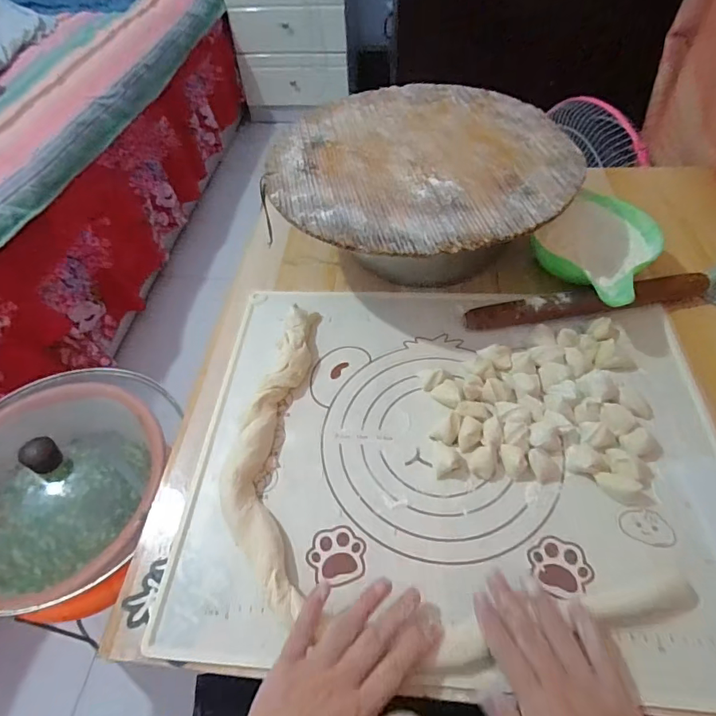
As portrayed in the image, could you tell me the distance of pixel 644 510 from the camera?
1.305 feet

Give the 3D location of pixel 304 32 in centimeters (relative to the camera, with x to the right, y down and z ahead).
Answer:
(-20.3, -123.6, 171.0)

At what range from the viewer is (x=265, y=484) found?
1.427 feet

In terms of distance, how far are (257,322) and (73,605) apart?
0.464 m

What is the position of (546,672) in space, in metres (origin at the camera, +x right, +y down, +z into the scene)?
(0.129, 0.215, 0.308)

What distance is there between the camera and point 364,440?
1.493 feet

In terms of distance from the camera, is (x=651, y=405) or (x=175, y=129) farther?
(x=175, y=129)

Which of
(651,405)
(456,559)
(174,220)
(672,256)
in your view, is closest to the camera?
(456,559)

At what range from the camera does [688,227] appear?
631 millimetres

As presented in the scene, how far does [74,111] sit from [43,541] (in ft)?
3.227

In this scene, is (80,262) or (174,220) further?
(174,220)

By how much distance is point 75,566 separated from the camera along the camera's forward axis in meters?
0.561

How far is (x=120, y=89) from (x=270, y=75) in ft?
2.766

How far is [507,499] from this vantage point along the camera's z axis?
0.410 meters

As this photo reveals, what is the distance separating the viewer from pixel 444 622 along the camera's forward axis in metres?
0.355

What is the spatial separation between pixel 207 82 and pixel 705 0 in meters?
1.445

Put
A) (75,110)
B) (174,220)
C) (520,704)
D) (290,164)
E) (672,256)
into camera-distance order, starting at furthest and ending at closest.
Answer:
(174,220) > (75,110) > (672,256) > (290,164) > (520,704)

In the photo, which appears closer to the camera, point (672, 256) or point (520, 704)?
point (520, 704)

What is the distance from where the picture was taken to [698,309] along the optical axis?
1.757 ft

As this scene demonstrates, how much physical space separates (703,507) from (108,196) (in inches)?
50.49

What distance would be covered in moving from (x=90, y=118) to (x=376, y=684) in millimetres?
1279

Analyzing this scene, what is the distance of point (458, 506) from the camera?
409 millimetres

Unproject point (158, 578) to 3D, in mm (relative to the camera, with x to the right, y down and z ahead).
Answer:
(-173, 191, 391)
